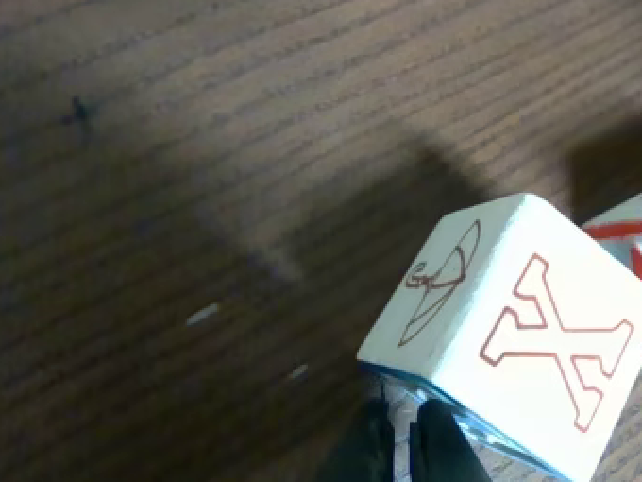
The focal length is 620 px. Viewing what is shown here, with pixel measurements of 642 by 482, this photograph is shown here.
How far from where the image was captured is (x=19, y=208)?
0.09m

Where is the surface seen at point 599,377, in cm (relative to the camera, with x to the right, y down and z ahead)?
(3.8, 1.9, 8.1)

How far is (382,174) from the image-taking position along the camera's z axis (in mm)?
108

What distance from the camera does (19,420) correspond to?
91 mm

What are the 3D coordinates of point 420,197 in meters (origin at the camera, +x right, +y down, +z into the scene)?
(0.018, -0.008, 0.110)

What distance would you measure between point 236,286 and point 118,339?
1.9 cm

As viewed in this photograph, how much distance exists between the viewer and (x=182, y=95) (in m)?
0.10

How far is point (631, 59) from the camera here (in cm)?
12.6

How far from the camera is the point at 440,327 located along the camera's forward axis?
8.0 cm

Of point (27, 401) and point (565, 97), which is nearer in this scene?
point (27, 401)

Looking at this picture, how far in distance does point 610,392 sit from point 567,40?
7.6 centimetres

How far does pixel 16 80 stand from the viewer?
0.310 ft

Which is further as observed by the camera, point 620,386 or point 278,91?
point 278,91

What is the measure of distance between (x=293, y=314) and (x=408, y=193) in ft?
0.10

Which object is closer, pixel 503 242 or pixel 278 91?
pixel 503 242

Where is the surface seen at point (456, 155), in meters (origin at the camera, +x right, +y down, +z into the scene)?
(0.025, -0.016, 0.113)

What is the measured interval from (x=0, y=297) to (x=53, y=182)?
1.8 centimetres

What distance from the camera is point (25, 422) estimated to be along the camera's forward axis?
0.09 m

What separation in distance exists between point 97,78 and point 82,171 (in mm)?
15

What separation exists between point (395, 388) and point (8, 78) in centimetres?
7.6

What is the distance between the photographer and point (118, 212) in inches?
3.81
